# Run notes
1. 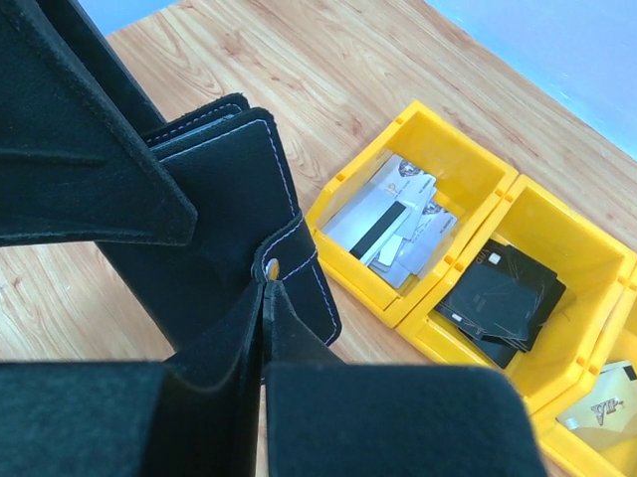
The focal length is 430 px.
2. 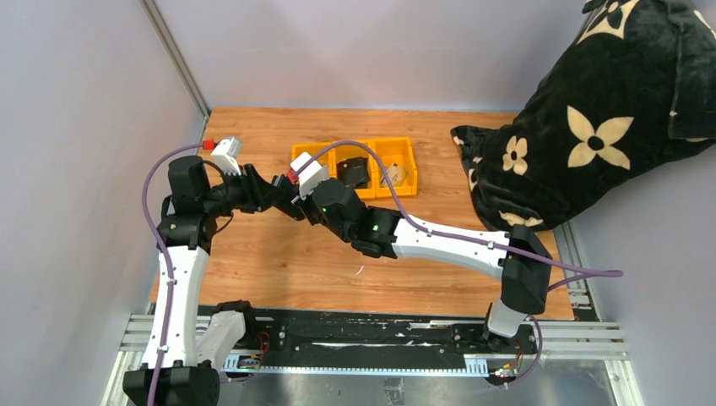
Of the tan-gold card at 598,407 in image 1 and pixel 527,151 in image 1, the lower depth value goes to the tan-gold card at 598,407 in image 1.
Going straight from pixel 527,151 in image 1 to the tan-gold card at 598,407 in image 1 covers twenty-eight centimetres.
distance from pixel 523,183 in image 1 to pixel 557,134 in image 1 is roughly nineteen centimetres
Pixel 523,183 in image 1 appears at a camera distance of forty centimetres.
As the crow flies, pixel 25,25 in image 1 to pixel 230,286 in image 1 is nine centimetres.
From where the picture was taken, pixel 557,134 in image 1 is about fifty-four centimetres away.
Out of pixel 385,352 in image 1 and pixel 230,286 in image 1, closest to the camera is pixel 230,286 in image 1.
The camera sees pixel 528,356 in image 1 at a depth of forty centimetres.
